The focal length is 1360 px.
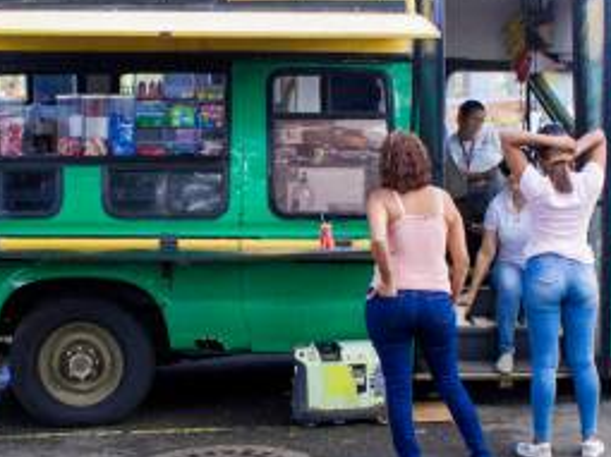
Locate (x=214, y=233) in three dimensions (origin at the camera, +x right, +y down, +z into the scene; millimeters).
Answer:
(-525, 27, 7851)

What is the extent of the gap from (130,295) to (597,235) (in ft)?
9.12

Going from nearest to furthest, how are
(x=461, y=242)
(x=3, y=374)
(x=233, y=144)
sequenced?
(x=461, y=242)
(x=233, y=144)
(x=3, y=374)

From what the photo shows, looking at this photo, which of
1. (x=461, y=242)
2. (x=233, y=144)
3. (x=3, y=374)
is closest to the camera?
(x=461, y=242)

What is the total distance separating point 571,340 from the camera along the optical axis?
23.1ft

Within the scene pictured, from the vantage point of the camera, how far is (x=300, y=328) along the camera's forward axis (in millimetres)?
8068

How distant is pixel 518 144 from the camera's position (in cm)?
713

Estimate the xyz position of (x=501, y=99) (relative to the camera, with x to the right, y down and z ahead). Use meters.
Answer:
(1.42, -0.94, 9.86)

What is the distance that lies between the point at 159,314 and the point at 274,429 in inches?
38.6

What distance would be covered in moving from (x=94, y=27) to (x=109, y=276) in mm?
1503

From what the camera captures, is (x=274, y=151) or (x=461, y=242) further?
(x=274, y=151)

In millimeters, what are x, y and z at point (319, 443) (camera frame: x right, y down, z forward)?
(80, 1207, 7669)

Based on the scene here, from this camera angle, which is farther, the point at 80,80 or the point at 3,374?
the point at 3,374

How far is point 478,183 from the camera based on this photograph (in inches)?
364

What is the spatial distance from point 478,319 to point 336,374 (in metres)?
1.09

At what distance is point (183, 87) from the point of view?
793 cm

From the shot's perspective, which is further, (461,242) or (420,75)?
(420,75)

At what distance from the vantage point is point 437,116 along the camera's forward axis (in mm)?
7953

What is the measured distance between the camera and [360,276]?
803cm

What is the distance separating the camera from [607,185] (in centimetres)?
798

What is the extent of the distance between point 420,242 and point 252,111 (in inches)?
78.1

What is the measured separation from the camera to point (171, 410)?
28.3ft

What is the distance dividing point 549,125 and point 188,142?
2252mm
